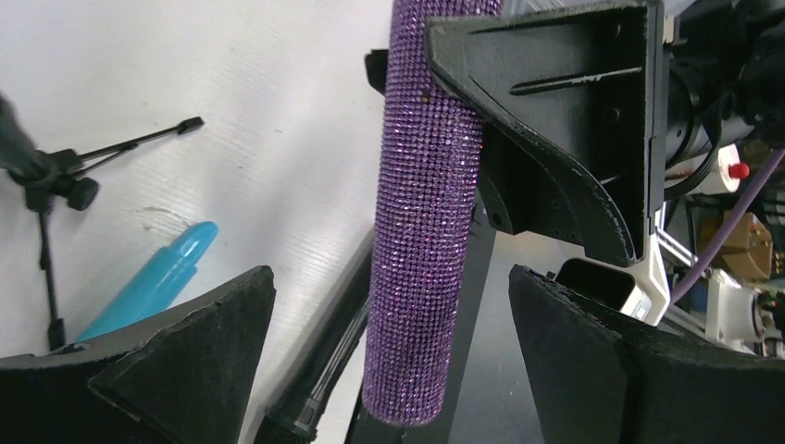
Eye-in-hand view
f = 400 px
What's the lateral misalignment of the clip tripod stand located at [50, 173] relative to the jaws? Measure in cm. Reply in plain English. To be in line with the clip tripod stand located at [50, 173], the fingertips should slide 20.0 cm left.
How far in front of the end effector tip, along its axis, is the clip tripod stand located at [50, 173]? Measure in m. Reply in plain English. The gripper's remaining advance to be level with the clip tripod stand located at [50, 173] is 0.088 m.
